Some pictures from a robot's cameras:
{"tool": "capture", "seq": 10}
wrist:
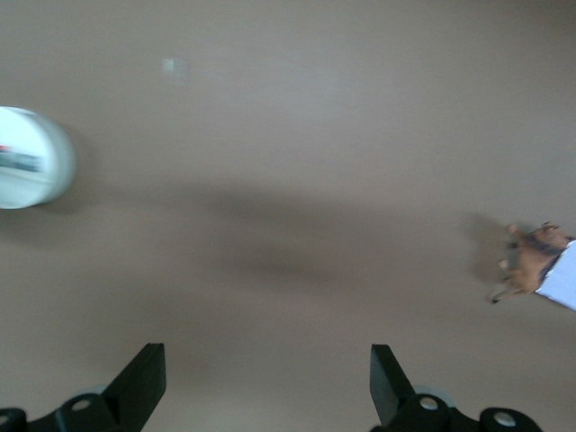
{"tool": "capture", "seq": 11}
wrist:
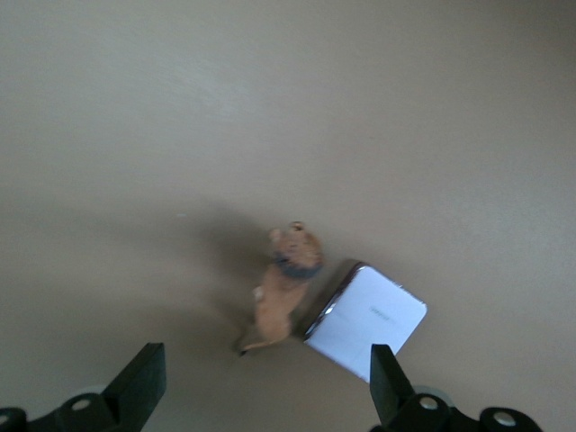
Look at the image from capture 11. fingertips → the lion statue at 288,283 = 8.0 centimeters.
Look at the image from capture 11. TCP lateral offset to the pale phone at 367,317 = 7.6 centimeters right.
